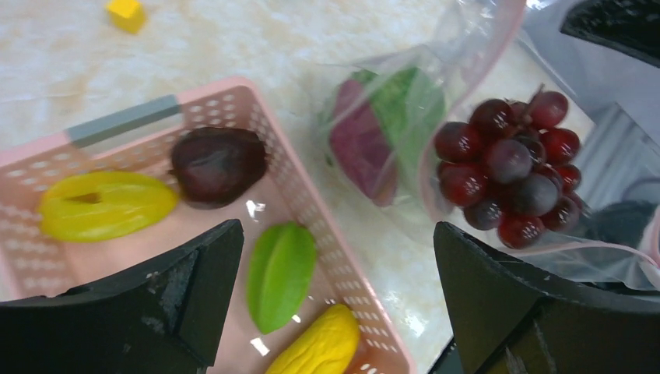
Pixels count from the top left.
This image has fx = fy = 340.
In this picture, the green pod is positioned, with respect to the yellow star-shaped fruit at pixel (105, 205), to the right.
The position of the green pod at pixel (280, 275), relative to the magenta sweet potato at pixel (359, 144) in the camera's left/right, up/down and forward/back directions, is 7 centimetres left, 11 centimetres down and 2 centimetres forward.
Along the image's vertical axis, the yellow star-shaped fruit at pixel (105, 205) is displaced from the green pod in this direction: up.
